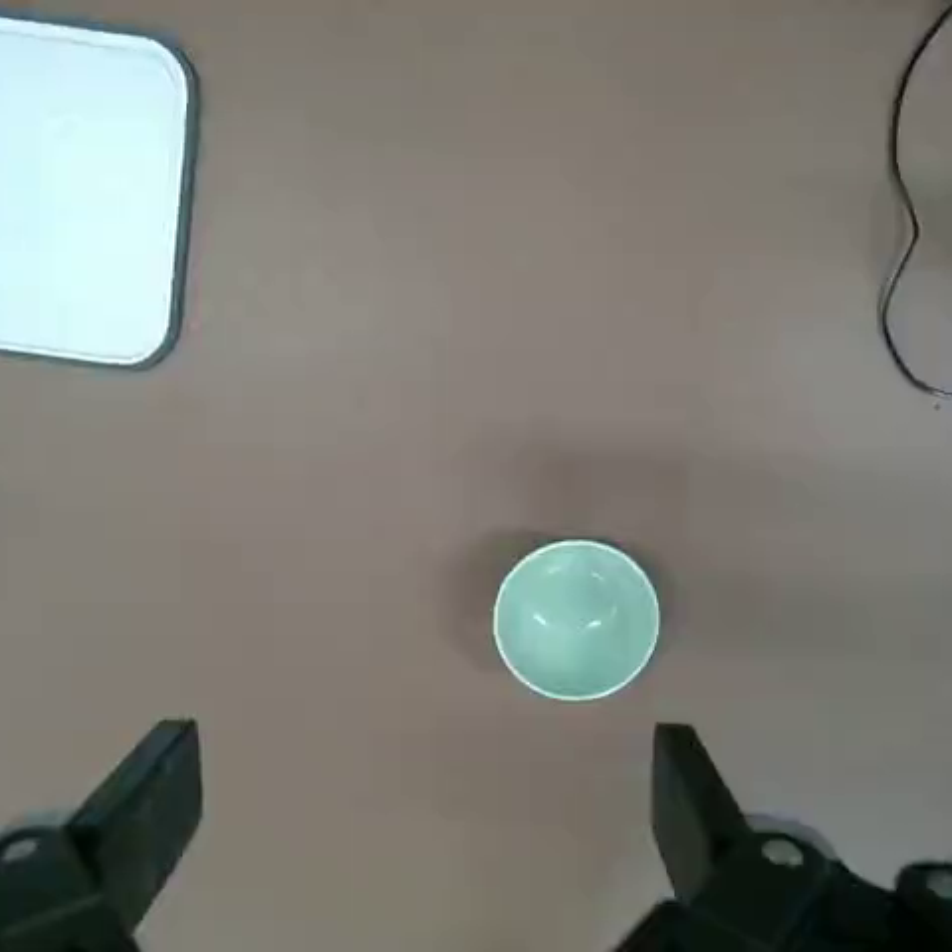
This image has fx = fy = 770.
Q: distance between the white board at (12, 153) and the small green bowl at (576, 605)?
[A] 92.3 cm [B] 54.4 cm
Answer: B
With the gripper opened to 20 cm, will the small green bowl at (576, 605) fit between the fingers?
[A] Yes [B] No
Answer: A
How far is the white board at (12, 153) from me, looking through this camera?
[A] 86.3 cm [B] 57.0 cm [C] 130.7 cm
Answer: B
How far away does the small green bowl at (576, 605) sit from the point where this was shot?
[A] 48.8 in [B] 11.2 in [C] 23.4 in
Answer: C
